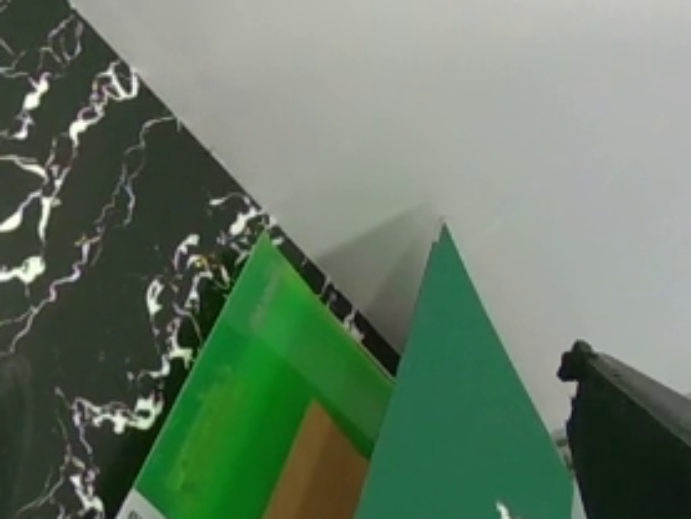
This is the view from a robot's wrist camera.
Would you say the spot at pixel 515,278 is behind the spot at pixel 73,268, depth-wise, from the camera's view? True or false?
True
Can you tell how far the brighter green folder at 215,487 is from the camera (cm)? Leave out the unit.
57.1
Find the distance between the spot at pixel 555,205 and the camera. Give it in cm. Leave out the unit.
65.4
